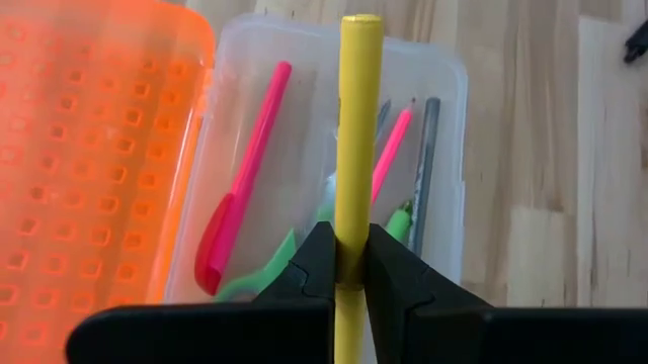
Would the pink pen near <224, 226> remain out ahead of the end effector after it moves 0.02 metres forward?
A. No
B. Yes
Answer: B.
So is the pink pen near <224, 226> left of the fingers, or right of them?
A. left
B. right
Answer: A.
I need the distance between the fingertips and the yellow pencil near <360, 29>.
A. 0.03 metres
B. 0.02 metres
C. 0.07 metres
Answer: C.
